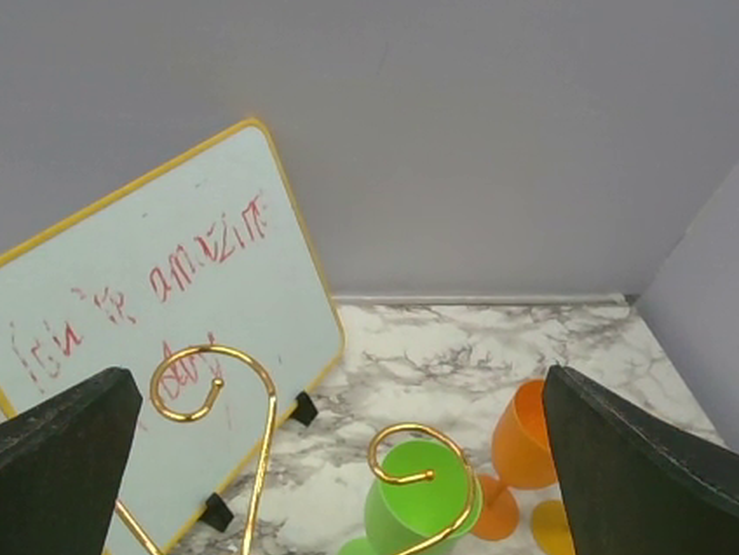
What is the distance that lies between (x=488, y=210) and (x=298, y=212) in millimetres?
257

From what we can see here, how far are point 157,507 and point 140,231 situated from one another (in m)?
0.229

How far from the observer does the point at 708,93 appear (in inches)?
31.65

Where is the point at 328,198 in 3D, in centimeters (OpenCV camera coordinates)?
(-4.6, -8.8, 76.9)

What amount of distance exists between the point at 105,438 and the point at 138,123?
0.568m

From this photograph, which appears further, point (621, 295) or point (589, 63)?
point (621, 295)

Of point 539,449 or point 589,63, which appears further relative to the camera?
point 589,63

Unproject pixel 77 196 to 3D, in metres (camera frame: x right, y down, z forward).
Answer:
(-0.292, -0.081, 0.684)

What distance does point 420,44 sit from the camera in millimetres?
662

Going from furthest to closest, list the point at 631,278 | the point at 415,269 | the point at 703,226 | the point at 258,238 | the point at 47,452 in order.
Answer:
1. the point at 631,278
2. the point at 703,226
3. the point at 415,269
4. the point at 258,238
5. the point at 47,452

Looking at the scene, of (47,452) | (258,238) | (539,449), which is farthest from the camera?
(258,238)

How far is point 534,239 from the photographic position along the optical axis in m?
0.915

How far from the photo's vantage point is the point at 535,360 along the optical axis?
2.933 feet

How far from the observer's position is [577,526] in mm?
126

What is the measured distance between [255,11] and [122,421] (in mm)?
527

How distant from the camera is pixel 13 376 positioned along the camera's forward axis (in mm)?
468

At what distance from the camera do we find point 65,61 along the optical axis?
0.587 metres

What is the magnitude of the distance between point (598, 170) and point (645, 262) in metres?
0.242

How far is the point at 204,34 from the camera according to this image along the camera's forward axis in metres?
0.599

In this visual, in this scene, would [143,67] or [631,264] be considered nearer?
[143,67]

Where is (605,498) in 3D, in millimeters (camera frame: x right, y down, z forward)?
(39, 36, 111)

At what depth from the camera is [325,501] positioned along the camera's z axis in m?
0.666

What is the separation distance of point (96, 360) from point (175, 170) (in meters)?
0.175
